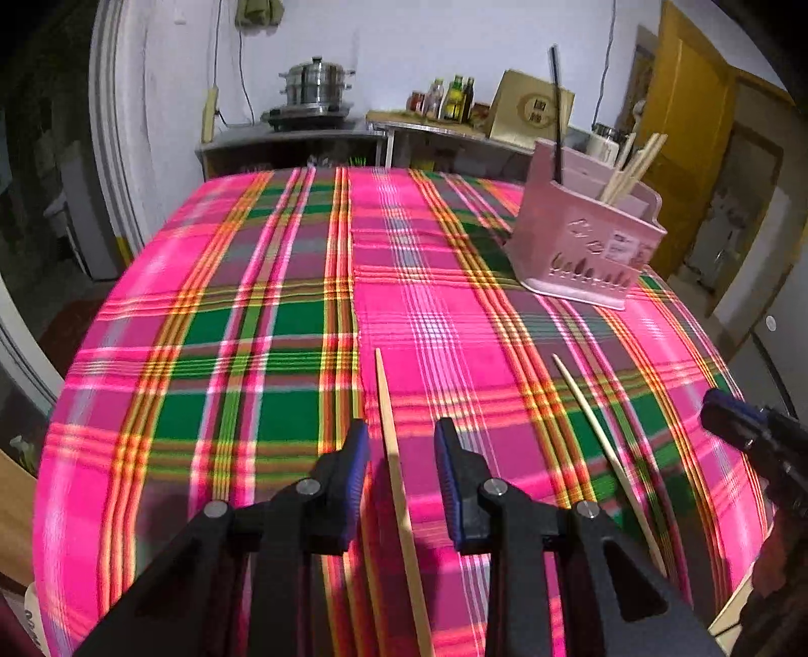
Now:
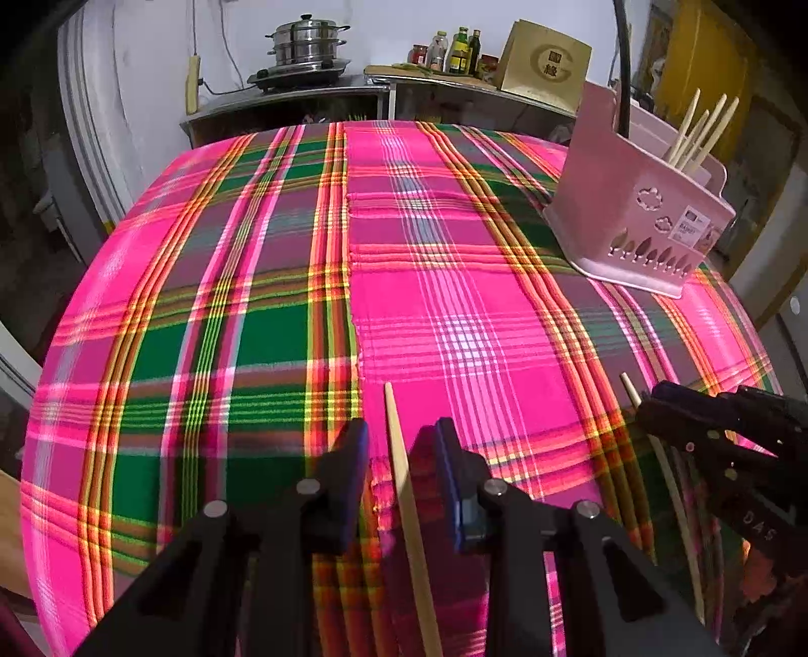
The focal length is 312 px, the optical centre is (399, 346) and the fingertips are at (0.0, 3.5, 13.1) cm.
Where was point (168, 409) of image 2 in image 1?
[217, 362]
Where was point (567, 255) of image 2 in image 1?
[518, 277]
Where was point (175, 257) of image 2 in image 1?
[216, 264]
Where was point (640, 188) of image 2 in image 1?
[570, 220]
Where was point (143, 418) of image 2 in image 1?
[193, 369]
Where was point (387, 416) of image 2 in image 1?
[376, 368]
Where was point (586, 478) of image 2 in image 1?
[522, 421]
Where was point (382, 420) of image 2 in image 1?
[373, 370]
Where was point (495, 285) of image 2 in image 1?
[457, 296]
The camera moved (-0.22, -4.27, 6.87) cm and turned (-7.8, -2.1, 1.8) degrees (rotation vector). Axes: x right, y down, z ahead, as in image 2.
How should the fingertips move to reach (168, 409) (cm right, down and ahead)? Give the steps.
Same point in image 1: (217, 362)
Lens distortion: too large to triangulate
Depth by eye ≈ 12.2 cm
Right of the camera ≈ -11.6 cm
Down from the camera ≈ 3.1 cm
From the fingertips = (right, down, depth) − fingertips = (-11.6, 3.1, 12.2) − (0.0, 3.5, 13.1) = (-11.6, -0.4, -0.9) cm
Between the fingers? no
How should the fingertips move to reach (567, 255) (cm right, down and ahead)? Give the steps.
Same point in image 1: (518, 277)
Lens distortion: too large to triangulate
Depth by eye ≈ 20.9 cm
Right of the camera ≈ 13.1 cm
Down from the camera ≈ -7.1 cm
From the fingertips = (right, down, depth) − fingertips = (13.1, -7.1, 20.9) − (0.0, 3.5, 13.1) = (13.1, -10.6, 7.8) cm
Between the fingers? no
